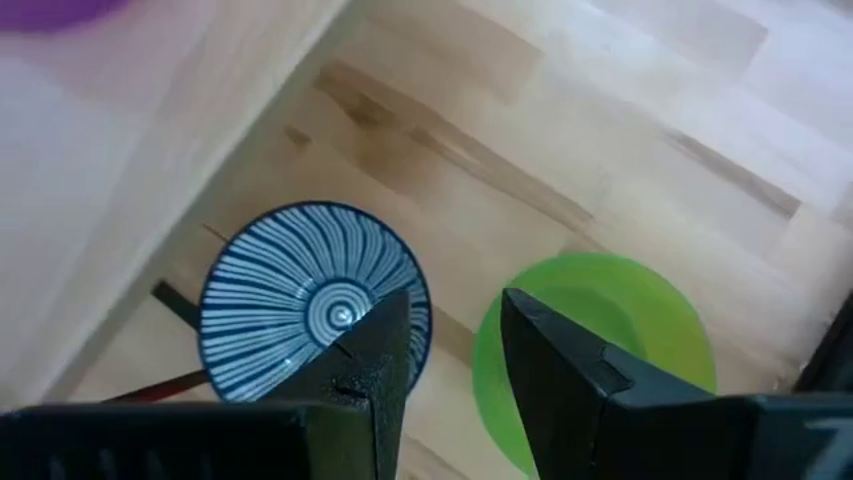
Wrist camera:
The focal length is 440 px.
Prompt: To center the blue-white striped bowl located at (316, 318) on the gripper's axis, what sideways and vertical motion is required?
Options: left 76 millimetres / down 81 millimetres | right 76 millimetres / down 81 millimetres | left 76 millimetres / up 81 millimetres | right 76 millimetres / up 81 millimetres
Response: left 76 millimetres / down 81 millimetres

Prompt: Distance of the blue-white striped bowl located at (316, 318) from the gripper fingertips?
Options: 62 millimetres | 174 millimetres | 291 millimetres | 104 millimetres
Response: 174 millimetres

